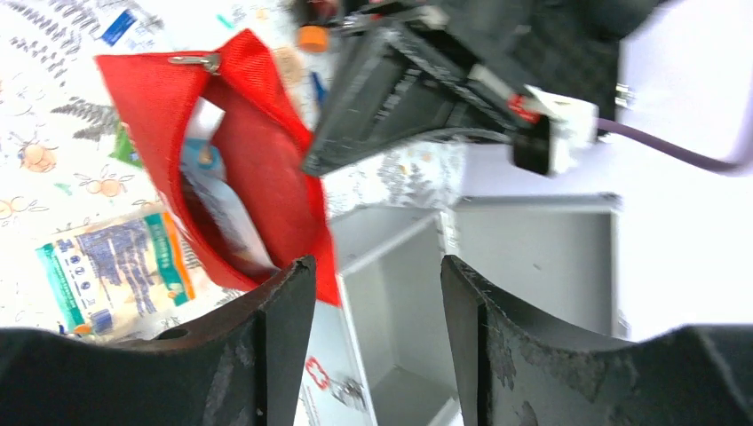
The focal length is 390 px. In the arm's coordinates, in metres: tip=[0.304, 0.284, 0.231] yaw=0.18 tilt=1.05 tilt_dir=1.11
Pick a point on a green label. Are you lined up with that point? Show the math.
Green label: at (45, 253)
Where the gripper would land if lowered vertically: (234, 233)
Gap right in the picture ~ -0.079 m
Gap up in the picture ~ -0.017 m
Picture right, in the arm's axes = (cos(yaw), sin(yaw)) = (cos(0.18), sin(0.18)) = (0.984, 0.179)
Picture up, in the arm's axes = (-sin(yaw), cos(yaw)) = (-0.179, 0.984)
Move = gap right * picture right + gap up * picture up = -0.079 * (0.984, 0.179) + (-0.017) * (-0.179, 0.984) = (-0.075, -0.031) m
Goal = tip + move = (0.304, 0.284) + (-0.075, -0.031) = (0.229, 0.253) m
Distance to move = sqrt((-0.075)**2 + (-0.031)**2) = 0.081 m
Lined up (within 0.02 m)? 0.081 >= 0.02, so no
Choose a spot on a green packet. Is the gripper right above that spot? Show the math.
Green packet: at (123, 154)
Where the gripper would land if lowered vertically: (234, 233)
Gap right in the picture ~ -0.028 m
Gap up in the picture ~ 0.052 m
Picture right, in the arm's axes = (cos(yaw), sin(yaw)) = (cos(0.18), sin(0.18)) = (0.984, 0.179)
Picture up, in the arm's axes = (-sin(yaw), cos(yaw)) = (-0.179, 0.984)
Move = gap right * picture right + gap up * picture up = -0.028 * (0.984, 0.179) + 0.052 * (-0.179, 0.984) = (-0.037, 0.046) m
Goal = tip + move = (0.304, 0.284) + (-0.037, 0.046) = (0.267, 0.330) m
Distance to move = sqrt((-0.037)**2 + 0.046**2) = 0.059 m
Lined up (within 0.02 m)? 0.059 >= 0.02, so no
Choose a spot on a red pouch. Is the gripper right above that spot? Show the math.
Red pouch: at (155, 86)
Where the gripper would land if lowered vertically: (234, 233)
Gap right in the picture ~ -0.036 m
Gap up in the picture ~ 0.083 m
Picture right, in the arm's axes = (cos(yaw), sin(yaw)) = (cos(0.18), sin(0.18)) = (0.984, 0.179)
Picture up, in the arm's axes = (-sin(yaw), cos(yaw)) = (-0.179, 0.984)
Move = gap right * picture right + gap up * picture up = -0.036 * (0.984, 0.179) + 0.083 * (-0.179, 0.984) = (-0.050, 0.075) m
Goal = tip + move = (0.304, 0.284) + (-0.050, 0.075) = (0.254, 0.359) m
Distance to move = sqrt((-0.050)**2 + 0.075**2) = 0.090 m
Lined up (within 0.02 m)? 0.090 >= 0.02, so no
